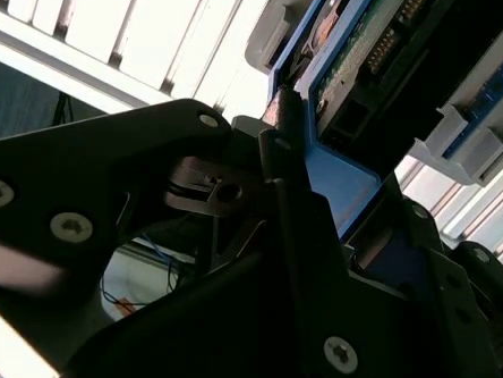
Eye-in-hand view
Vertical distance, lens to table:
30.9 centimetres.
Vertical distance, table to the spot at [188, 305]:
26.2 centimetres.
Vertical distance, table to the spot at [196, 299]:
26.0 centimetres.
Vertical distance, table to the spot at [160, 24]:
0.0 centimetres.
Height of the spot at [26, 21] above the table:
0.0 centimetres.
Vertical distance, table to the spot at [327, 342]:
26.6 centimetres.
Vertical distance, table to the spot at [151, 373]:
27.5 centimetres.
